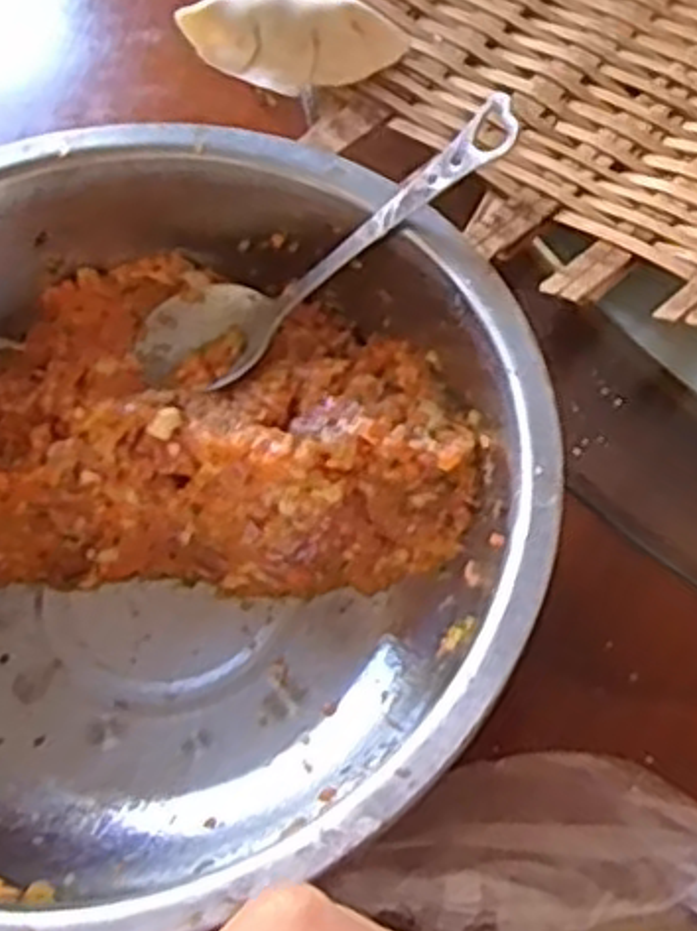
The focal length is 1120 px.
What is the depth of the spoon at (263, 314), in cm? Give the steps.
Edges: (143, 376), (518, 137)
Physical size parallel to the image plane ≈ 13.7 cm
Size in pixels = sqrt((518 - 143)^2 + (376 - 137)^2) = 445 px
Distance from the camera = focal length * physical size / size in pixels = 1120 * 13.7 / 445 = 34.5 cm
